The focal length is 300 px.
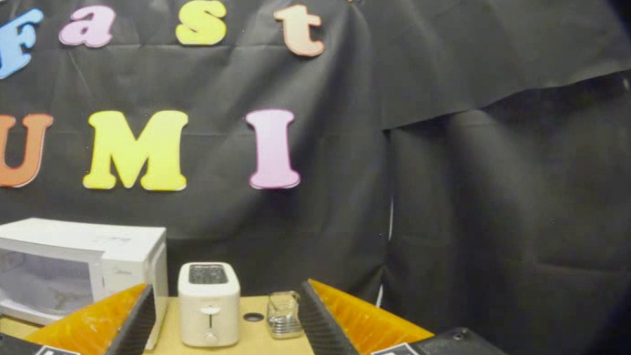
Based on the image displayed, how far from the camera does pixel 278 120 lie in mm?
999

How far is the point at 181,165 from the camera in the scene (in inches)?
34.54

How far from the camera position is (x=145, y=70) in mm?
861

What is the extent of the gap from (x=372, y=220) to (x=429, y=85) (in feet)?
1.867

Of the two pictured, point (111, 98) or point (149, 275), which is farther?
point (111, 98)

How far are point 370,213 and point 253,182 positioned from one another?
0.445m

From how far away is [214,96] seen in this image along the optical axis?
0.945 m

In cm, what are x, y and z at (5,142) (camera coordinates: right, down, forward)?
(-106.6, -14.8, 58.2)

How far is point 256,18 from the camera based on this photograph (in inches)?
40.69

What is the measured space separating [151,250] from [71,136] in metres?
0.637

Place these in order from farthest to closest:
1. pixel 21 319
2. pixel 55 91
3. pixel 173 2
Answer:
pixel 173 2 > pixel 55 91 > pixel 21 319

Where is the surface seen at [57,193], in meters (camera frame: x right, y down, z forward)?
(-0.833, 0.067, 0.682)

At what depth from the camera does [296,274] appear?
3.186ft

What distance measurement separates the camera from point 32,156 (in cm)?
63.4

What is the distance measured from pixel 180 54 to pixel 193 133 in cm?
36.9

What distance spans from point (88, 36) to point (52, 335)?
1227mm

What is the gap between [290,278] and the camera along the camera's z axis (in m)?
0.963

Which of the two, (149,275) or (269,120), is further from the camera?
(269,120)

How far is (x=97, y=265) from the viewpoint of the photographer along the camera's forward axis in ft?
1.309

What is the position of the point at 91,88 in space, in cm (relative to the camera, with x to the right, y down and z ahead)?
(-77.4, -37.8, 77.1)

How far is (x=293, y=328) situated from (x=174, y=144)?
2.426ft

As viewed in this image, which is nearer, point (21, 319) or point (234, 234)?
point (21, 319)

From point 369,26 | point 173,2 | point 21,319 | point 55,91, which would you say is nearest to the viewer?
point 21,319
